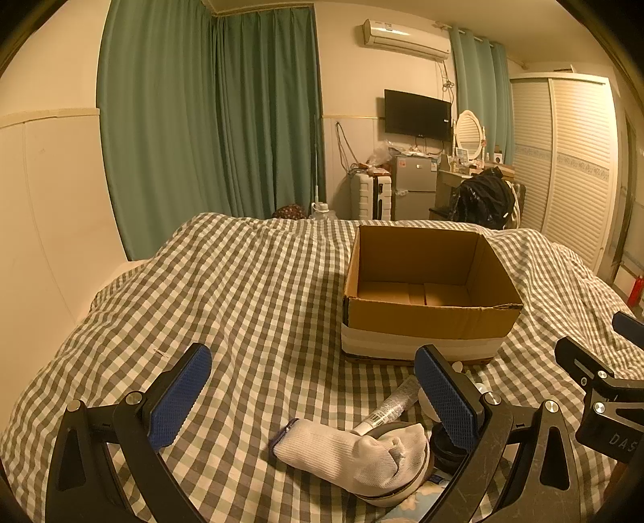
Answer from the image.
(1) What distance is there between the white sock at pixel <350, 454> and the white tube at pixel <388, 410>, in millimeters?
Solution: 101
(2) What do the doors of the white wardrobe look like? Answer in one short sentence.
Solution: They have horizontal slats, like louvres.
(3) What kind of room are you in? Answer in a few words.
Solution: A bedroom
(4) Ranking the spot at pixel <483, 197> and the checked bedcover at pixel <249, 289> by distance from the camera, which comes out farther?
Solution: spot at pixel <483, 197>
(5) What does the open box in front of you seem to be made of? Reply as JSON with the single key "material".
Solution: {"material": "cardboard"}
